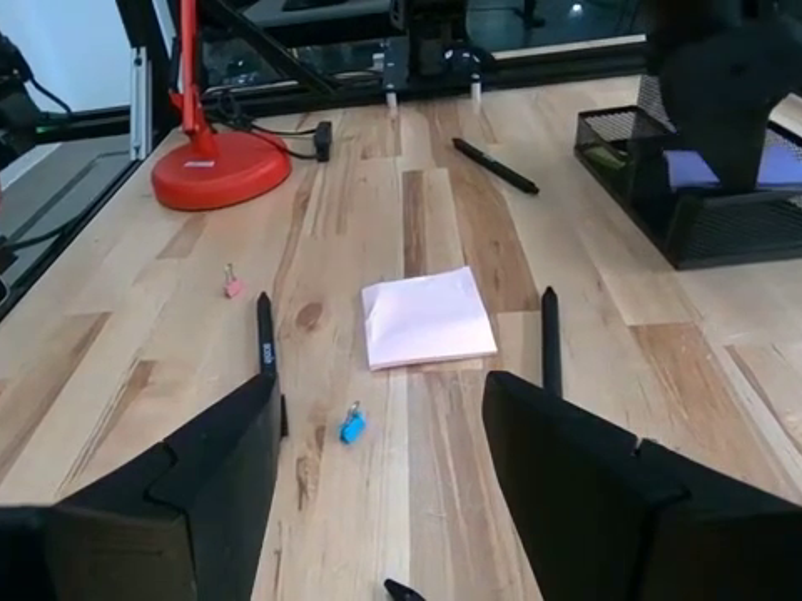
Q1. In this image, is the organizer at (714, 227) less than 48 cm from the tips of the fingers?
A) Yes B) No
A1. A

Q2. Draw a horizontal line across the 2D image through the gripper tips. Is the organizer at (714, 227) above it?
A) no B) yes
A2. B

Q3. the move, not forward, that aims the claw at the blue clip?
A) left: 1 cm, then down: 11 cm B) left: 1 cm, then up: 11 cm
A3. A

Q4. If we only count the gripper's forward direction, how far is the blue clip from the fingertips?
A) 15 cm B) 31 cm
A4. A

